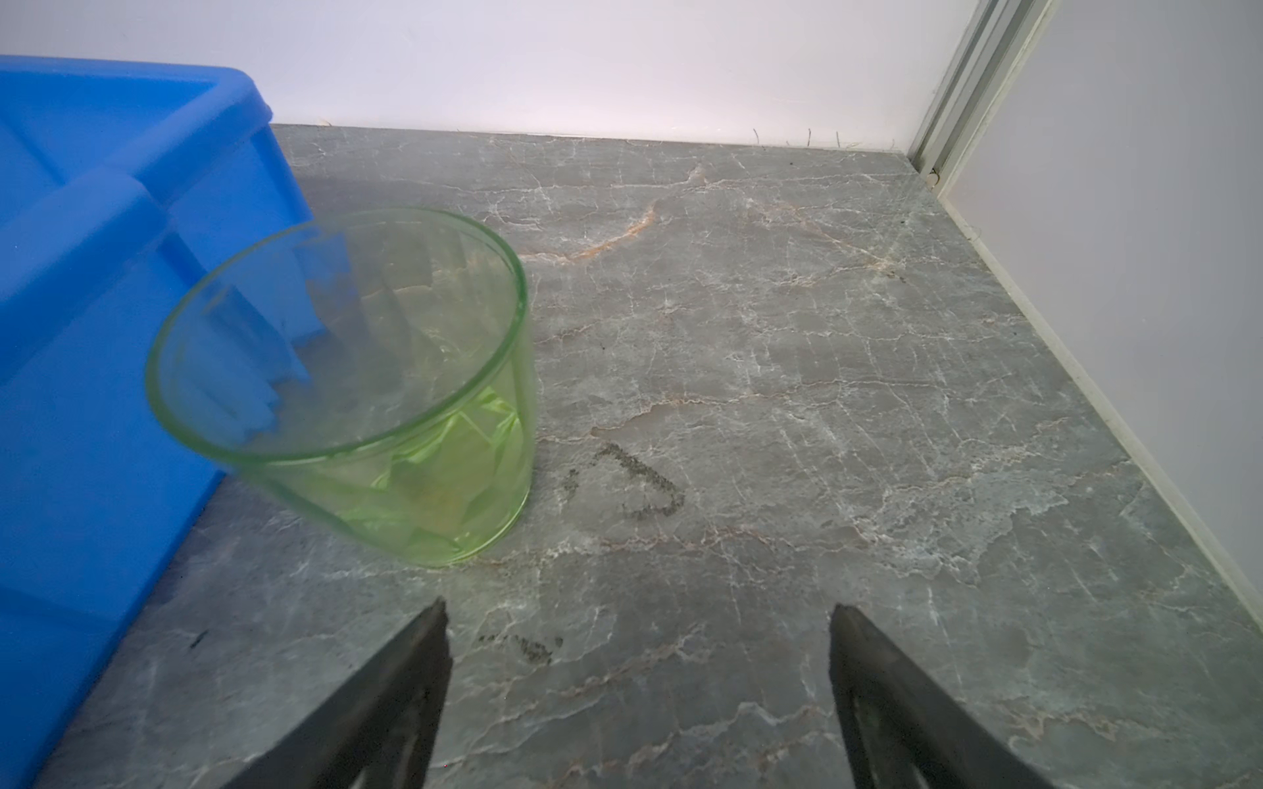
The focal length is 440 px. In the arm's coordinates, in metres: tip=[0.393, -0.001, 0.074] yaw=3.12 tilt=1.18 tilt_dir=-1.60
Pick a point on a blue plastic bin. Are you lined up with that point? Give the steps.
Blue plastic bin: at (147, 182)
Where the gripper would land, going straight down: (630, 685)
Gap right in the picture ≈ -0.145 m
Gap up in the picture ≈ 0.104 m
Picture right, in the arm's axes = (cos(yaw), sin(yaw)) = (cos(3.12), sin(3.12)) = (-1.000, 0.022)
Picture up, in the arm's axes = (-sin(yaw), cos(yaw)) = (-0.022, -1.000)
Move = gap right × picture right + gap up × picture up = -0.145 × (-1.000, 0.022) + 0.104 × (-0.022, -1.000) = (0.143, -0.107) m
New position = tip + move = (0.393, -0.001) + (0.143, -0.107) = (0.536, -0.108) m
Distance to move = √(0.143² + (-0.107)²) = 0.179 m
Lined up (within 0.02 m)? 0.179 ≥ 0.02, so no
